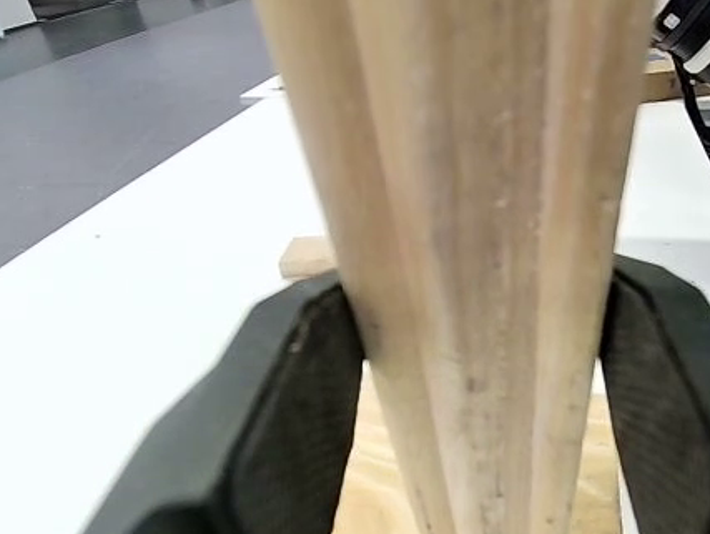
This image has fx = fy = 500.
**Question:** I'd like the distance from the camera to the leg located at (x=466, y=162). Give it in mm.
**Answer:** around 60mm

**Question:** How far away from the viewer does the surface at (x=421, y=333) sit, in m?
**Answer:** around 0.078m

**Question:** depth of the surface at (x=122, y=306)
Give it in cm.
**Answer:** around 48.6cm

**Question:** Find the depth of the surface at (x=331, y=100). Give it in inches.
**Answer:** around 2.5in

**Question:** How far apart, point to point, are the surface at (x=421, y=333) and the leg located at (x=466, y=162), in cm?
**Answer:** around 2.9cm

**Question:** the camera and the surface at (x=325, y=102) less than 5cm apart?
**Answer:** nope

